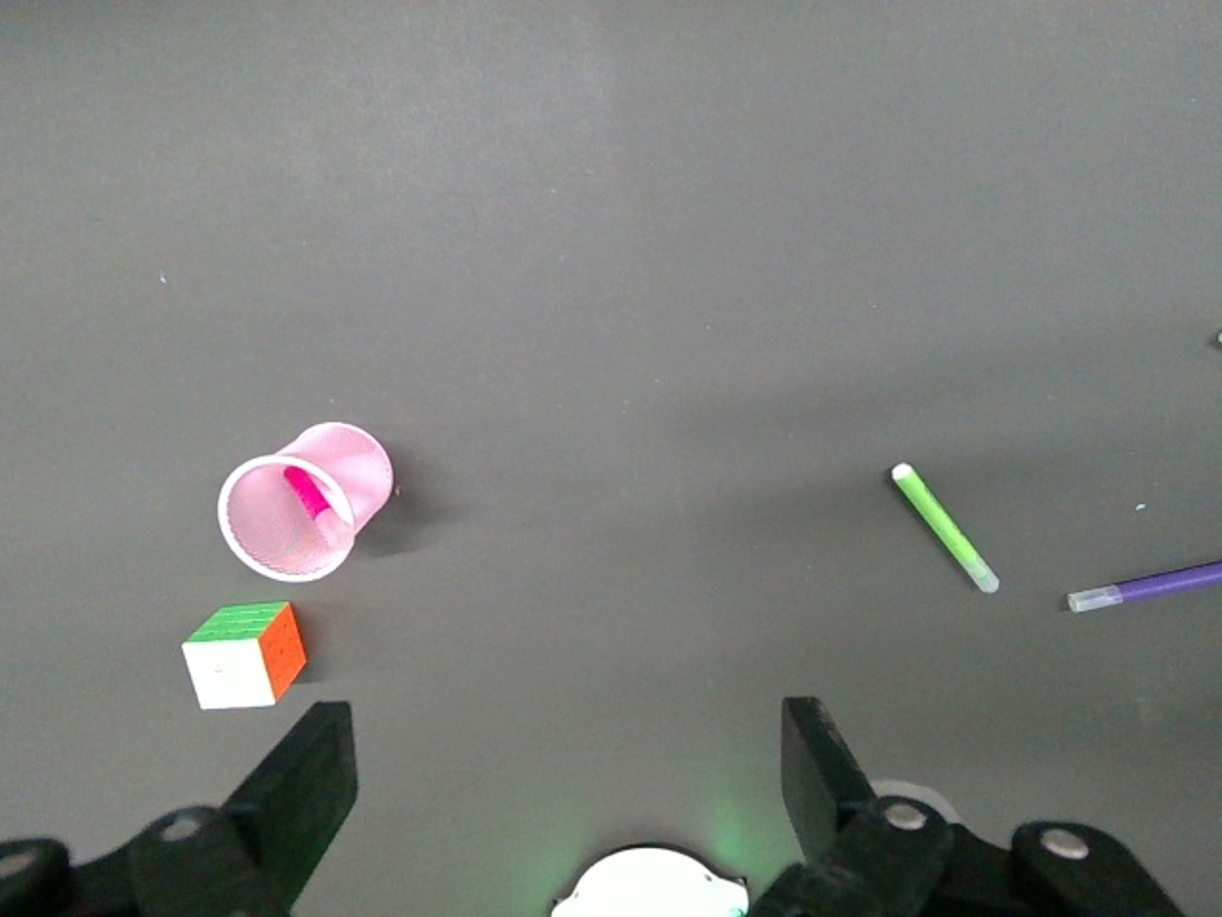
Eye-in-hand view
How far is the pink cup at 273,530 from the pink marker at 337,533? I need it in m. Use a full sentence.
The distance separating the pink cup at 273,530 and the pink marker at 337,533 is roughly 0.075 m.

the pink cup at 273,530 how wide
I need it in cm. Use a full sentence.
To grasp the pink cup at 273,530, the gripper must open about 8.4 cm.

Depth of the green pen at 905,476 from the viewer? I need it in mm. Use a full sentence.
The green pen at 905,476 lies at roughly 552 mm from the camera.

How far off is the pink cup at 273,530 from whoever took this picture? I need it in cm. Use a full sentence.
Looking through the camera, the pink cup at 273,530 is about 53.0 cm away.

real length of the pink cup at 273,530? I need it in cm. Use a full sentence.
A ruler laid along the pink cup at 273,530 would read about 12.4 cm.

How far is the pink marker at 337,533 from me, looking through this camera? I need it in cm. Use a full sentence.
The pink marker at 337,533 appears at a camera distance of 48.8 cm.

